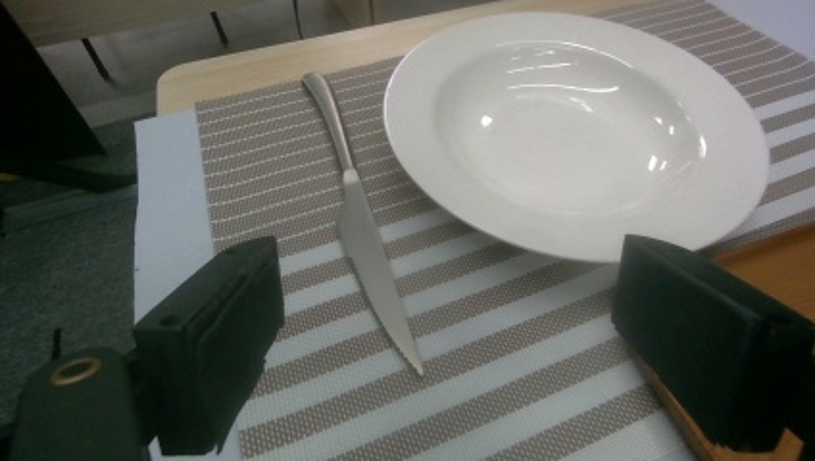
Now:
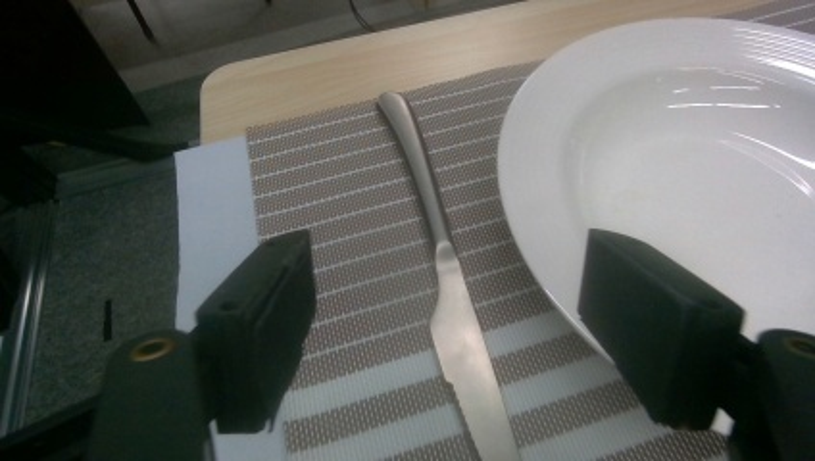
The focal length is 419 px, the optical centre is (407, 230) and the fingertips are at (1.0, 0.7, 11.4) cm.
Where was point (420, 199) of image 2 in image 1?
[333, 143]
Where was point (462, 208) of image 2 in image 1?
[366, 149]
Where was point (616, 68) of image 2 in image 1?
[468, 47]
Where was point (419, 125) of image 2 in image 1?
[336, 96]
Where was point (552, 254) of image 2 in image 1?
[431, 173]
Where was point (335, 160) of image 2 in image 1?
[268, 121]
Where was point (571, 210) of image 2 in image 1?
[442, 143]
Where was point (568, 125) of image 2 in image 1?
[437, 86]
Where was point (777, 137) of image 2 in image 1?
[577, 85]
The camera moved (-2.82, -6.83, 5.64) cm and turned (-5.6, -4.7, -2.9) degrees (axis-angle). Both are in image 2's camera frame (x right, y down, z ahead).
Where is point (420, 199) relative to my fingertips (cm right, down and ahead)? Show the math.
In image 1: (333, 143)
Lens distortion: small
Corrected for the turn = (333, 143) rotated by (5.6, 4.7, 2.9) degrees = (372, 98)
Shift in y = 98 − 199 = -101 px
Pixels from centre = 98 − 230 = -132 px
Depth = (focal length × move down − pixels from centre × move ahead) ÷ shift = (419 × (-6.83) − (-132) × 5.64) ÷ (-101) = (-2861.77 − (-744.48)) ÷ (-101) = -2117.29 ÷ (-101) = 21.0 cm
Right of the camera = (x − centre x) × depth ÷ focal length = (420 − 407) × 21.0 ÷ 419 = 0.7 cm
Down from the camera = (y − centre y) × depth ÷ focal length = (199 − 230) × 21.0 ÷ 419 = -1.6 cm
Offset = (right, down, depth) − fingertips = (0.7, -1.6, 21.0) − (1.0, 0.7, 11.4) = (-0.3, -2.3, 9.6) cm
Between the fingers? no
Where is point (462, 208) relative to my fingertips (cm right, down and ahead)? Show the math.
In image 1: (366, 149)
Lens distortion: small
Corrected for the turn = (366, 149) rotated by (5.6, 4.7, 2.9) degrees = (405, 105)
Shift in y = 105 − 208 = -103 px
Pixels from centre = 105 − 230 = -125 px
Depth = (focal length × move down − pixels from centre × move ahead) ÷ shift = (419 × (-6.83) − (-125) × 5.64) ÷ (-103) = (-2861.77 − (-705)) ÷ (-103) = -2156.77 ÷ (-103) = 20.9 cm
Right of the camera = (x − centre x) × depth ÷ focal length = (462 − 407) × 20.9 ÷ 419 = 2.7 cm
Down from the camera = (y − centre y) × depth ÷ focal length = (208 − 230) × 20.9 ÷ 419 = -1.1 cm
Offset = (right, down, depth) − fingertips = (2.7, -1.1, 20.9) − (1.0, 0.7, 11.4) = (1.7, -1.8, 9.5) cm
Between the fingers? no
